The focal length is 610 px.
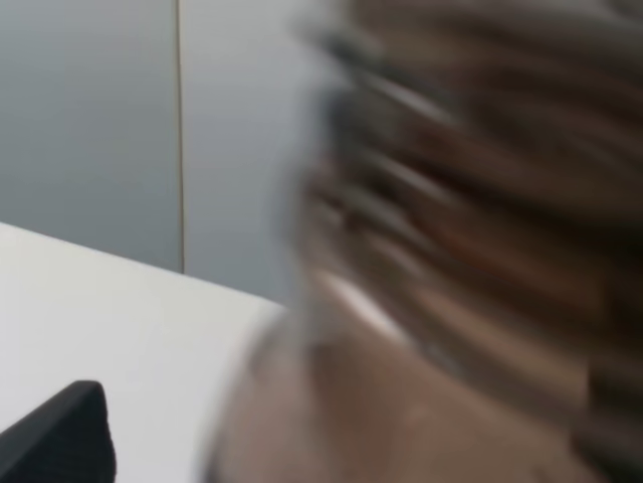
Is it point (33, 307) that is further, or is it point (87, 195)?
point (87, 195)

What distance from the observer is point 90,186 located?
0.479 m

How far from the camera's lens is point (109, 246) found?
51.3cm

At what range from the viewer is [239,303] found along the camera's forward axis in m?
0.327

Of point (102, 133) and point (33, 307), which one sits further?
point (102, 133)

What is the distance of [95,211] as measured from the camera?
0.494 m

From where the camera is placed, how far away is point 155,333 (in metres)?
0.300

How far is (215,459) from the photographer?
0.842 feet

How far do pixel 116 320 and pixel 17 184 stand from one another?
0.858 ft

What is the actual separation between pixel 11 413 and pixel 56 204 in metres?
0.280

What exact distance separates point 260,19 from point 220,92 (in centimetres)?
5.7

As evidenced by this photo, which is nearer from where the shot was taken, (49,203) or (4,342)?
(4,342)

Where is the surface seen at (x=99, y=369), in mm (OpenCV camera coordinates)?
(-101, 57, 278)

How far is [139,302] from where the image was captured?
0.313m

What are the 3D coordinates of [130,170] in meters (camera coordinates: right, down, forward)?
(-0.144, -0.054, 0.457)

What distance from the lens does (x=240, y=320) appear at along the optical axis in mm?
316

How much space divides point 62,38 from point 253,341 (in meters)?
0.248

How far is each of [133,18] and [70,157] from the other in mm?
134

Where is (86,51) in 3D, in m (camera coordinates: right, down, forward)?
(-0.155, -0.125, 0.406)

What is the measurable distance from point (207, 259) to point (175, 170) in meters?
0.078

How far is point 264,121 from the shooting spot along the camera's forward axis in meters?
0.390
